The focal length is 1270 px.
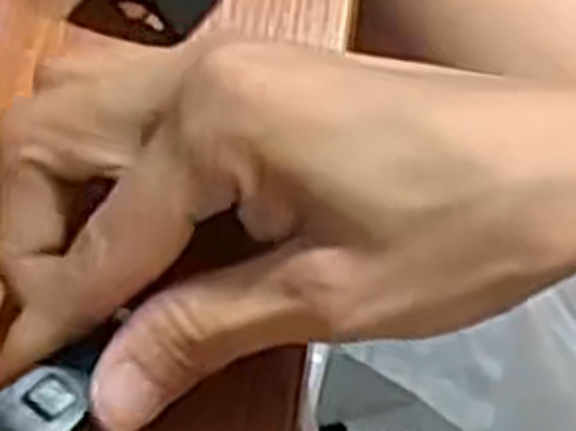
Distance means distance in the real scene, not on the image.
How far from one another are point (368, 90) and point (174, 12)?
9.5cm

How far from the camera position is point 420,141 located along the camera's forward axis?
0.720 feet

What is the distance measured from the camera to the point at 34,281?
0.847ft

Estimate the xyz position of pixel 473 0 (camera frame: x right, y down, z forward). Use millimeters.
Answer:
(63, -73, 434)

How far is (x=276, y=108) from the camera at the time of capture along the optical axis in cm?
21.9

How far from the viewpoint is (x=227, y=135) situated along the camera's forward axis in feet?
0.72

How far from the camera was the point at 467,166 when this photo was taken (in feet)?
0.72

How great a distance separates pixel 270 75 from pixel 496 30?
0.22 m

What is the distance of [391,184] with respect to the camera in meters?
0.22

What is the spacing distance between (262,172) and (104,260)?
0.04 metres

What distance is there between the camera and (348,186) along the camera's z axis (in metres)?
0.22

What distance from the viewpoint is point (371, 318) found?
0.23m

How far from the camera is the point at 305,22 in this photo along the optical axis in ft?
1.02

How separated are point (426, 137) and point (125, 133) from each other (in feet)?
0.20

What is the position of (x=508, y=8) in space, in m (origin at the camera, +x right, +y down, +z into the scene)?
(0.075, -0.070, 0.431)

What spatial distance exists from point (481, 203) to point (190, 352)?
0.202 ft

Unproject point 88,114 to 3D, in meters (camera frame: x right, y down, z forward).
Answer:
(-0.039, -0.020, 0.247)
